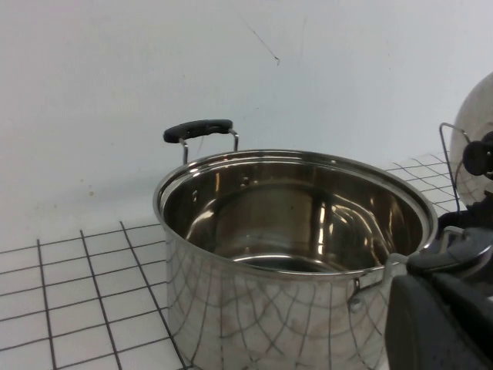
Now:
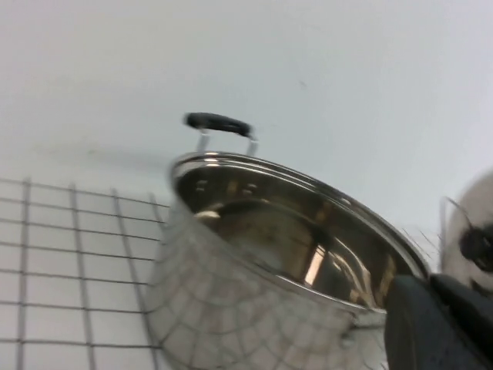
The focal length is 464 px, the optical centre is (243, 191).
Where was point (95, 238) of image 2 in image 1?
[112, 278]
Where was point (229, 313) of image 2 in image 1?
[238, 318]
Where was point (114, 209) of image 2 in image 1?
[124, 242]
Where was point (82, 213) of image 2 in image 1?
[95, 257]
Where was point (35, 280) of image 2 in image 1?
[64, 340]
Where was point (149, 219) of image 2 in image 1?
[160, 240]
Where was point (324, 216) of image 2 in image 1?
[319, 183]
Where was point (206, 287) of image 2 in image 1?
[210, 300]
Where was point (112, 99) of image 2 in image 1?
[84, 141]
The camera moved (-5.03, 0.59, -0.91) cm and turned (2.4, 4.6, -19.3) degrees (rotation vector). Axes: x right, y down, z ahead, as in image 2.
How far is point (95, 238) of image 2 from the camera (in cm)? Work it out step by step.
Match in image 1: (112, 278)
Lens distortion: small
With the camera's turn undone = (112, 278) rotated by (-2.4, -4.6, 19.3) degrees = (45, 244)
Disparity in x = 45 - 95 = -50 px
Pixels from centre = 45 - 243 = -198 px
Depth = (focal length * move right - pixels from centre * move ahead) / disparity = (464 * (-5.03) - (-198) * (-0.91)) / (-50) = (-2333.92 - 180.18) / (-50) = -2514.1 / (-50) = 50.3 cm
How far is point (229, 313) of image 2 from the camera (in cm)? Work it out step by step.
Match in image 1: (238, 318)
Lens distortion: small
With the camera's turn undone = (238, 318) rotated by (-2.4, -4.6, 19.3) degrees = (155, 325)
Disparity in x = 155 - 229 = -74 px
Pixels from centre = 155 - 243 = -88 px
Depth = (focal length * move right - pixels from centre * move ahead) / disparity = (464 * (-5.03) - (-88) * (-0.91)) / (-74) = (-2333.92 - 80.08) / (-74) = -2414 / (-74) = 32.6 cm
